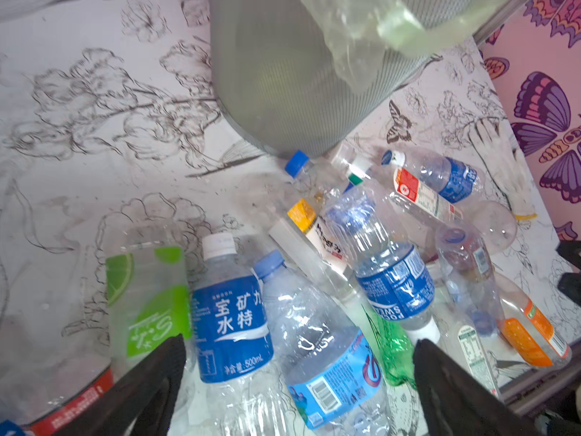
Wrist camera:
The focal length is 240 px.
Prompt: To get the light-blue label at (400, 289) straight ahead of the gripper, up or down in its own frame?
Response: down

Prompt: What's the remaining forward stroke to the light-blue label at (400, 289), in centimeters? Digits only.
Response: 10.7

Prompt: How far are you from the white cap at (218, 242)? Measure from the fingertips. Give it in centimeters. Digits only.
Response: 16.0

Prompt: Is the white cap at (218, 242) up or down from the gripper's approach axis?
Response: down

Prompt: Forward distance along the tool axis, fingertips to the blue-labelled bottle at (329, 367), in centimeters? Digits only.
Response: 8.3

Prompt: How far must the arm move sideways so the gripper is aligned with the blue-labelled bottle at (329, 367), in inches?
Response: right by 1.1

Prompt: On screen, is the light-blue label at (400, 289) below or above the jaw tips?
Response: above

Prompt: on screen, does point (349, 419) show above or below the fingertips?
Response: below

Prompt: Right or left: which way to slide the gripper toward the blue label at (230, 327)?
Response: left

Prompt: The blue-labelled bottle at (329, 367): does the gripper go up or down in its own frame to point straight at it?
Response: down

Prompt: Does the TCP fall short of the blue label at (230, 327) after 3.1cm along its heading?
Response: yes

